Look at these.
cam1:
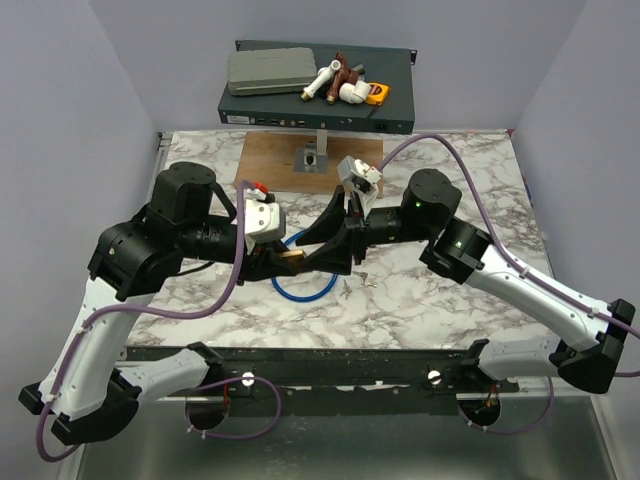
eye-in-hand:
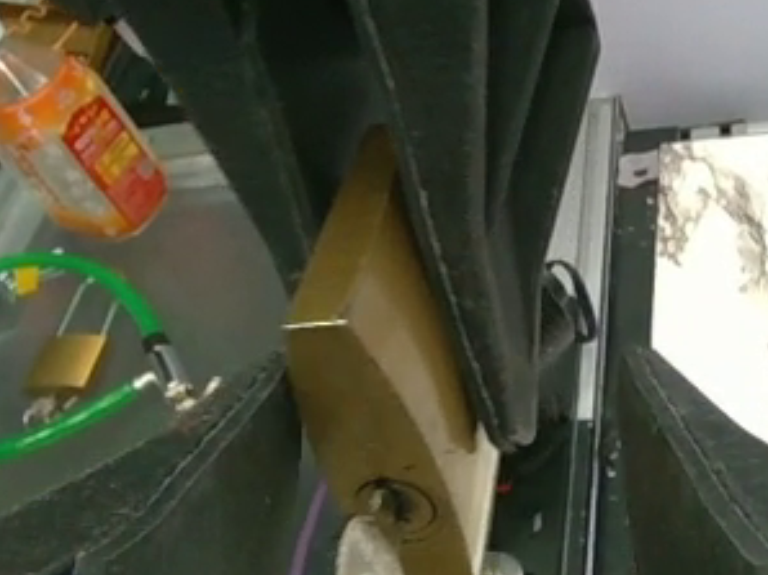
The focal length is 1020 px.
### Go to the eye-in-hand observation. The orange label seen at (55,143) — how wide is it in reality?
Approximately 84 mm.

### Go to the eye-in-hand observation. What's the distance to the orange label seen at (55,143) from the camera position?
Approximately 737 mm.

